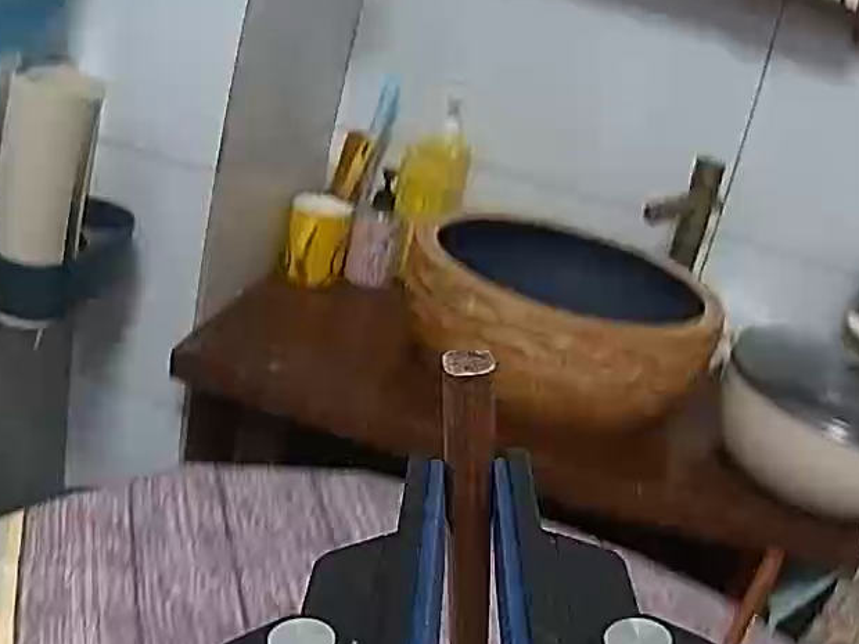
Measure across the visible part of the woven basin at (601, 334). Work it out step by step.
Physical span ~ 34.9 cm
Opposite edges: (405, 275), (704, 372)
Span in the image = sqrt((704 - 405)**2 + (372 - 275)**2) = 314 px
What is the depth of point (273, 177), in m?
1.06
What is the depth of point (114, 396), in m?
0.99
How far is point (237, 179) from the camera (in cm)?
95.4
